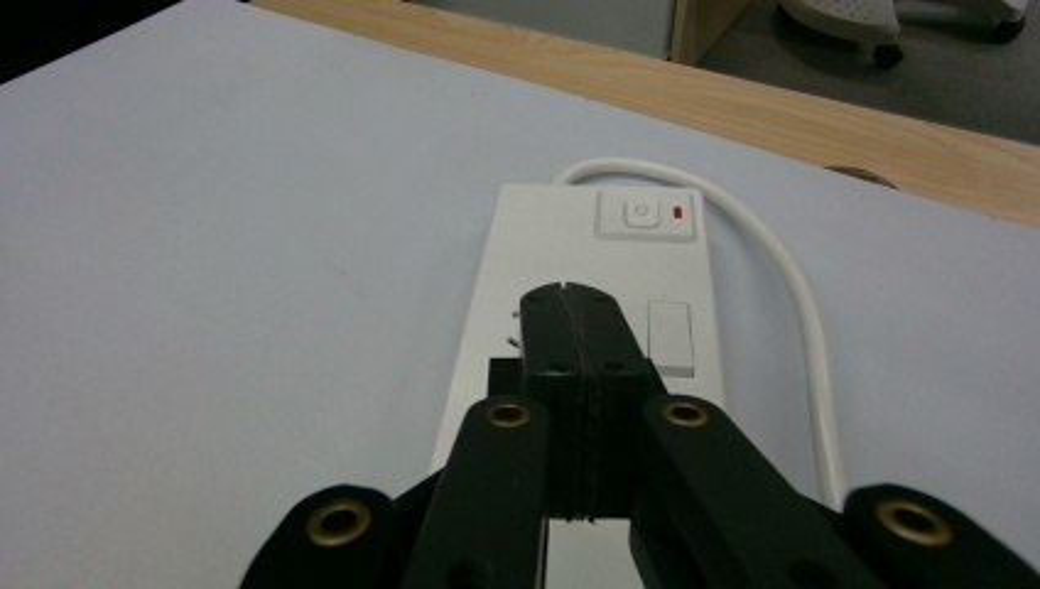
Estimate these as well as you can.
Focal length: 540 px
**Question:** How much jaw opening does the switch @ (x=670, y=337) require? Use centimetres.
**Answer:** 1.3 cm.

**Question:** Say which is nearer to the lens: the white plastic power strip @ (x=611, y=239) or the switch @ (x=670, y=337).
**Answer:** The switch.

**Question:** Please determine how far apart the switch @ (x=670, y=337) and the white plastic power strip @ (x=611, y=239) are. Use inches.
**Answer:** 1.9 in.

